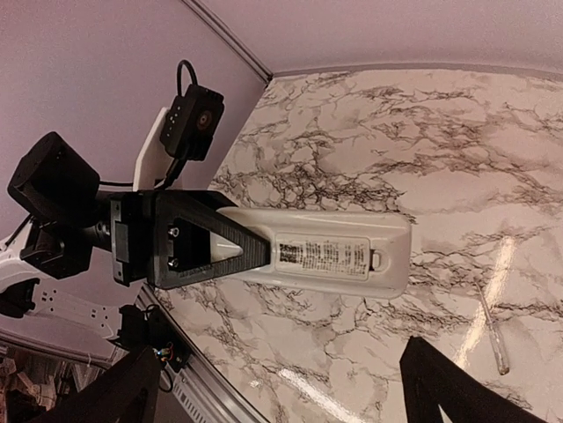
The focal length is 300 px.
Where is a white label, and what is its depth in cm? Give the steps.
Location: (339, 257)
Edges: (321, 276), (323, 236)
Apparent size = sqrt((323 - 321)^2 + (276 - 236)^2) = 40 px
Real size ≈ 2.3 cm
Depth = focal length * real size / apparent size = 300 * 2.3 / 40 = 17.2 cm
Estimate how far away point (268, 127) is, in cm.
74.5
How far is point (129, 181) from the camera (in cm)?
71.8
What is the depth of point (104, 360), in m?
0.732
